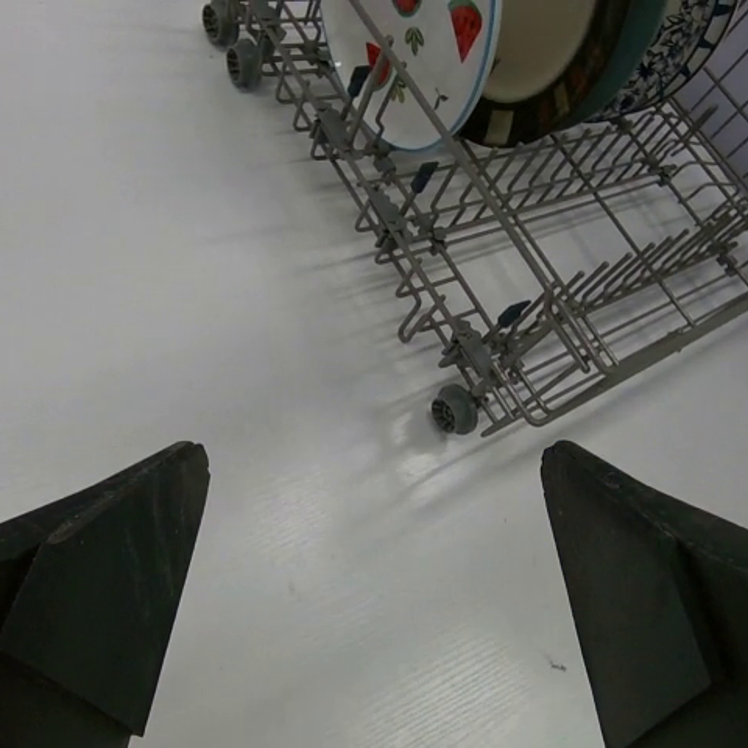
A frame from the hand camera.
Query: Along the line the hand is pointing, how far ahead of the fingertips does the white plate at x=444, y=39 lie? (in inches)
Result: Approx. 13.0in.
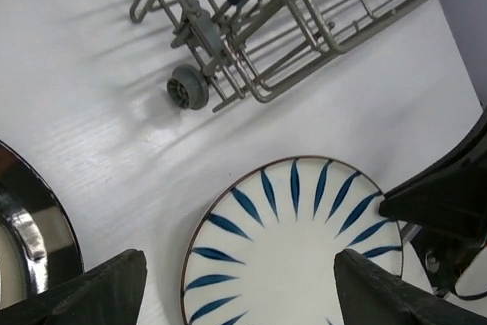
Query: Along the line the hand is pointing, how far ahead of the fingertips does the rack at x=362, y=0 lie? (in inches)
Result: Approx. 16.0in.
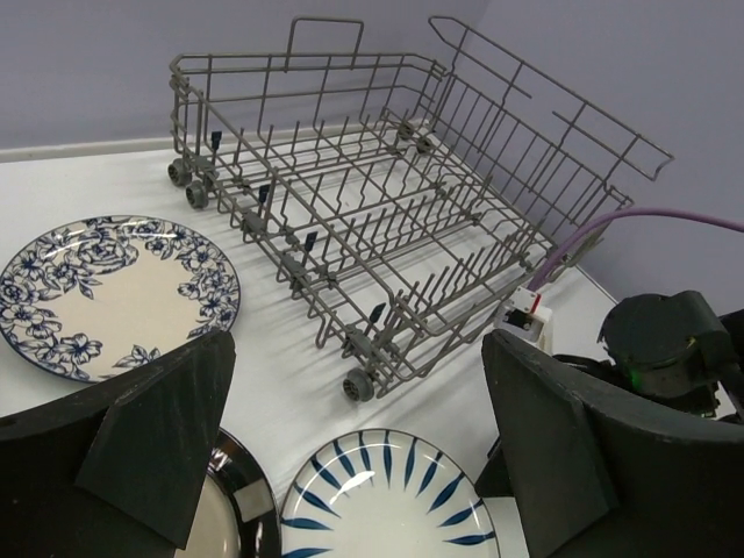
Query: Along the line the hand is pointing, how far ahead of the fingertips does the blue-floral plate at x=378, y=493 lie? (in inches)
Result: Approx. 1.3in.
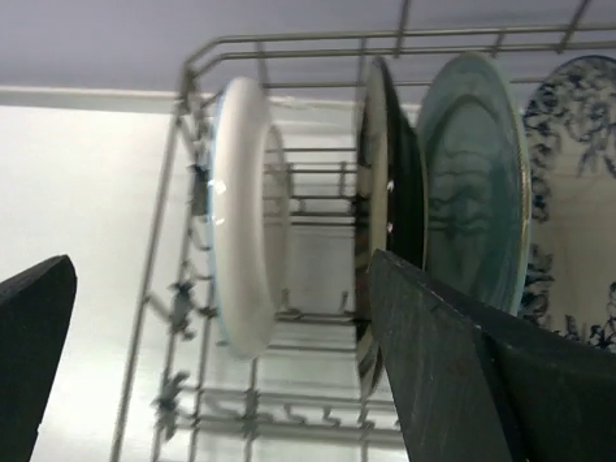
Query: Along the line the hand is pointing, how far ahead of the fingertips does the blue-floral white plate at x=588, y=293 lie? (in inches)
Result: Approx. 3.3in.
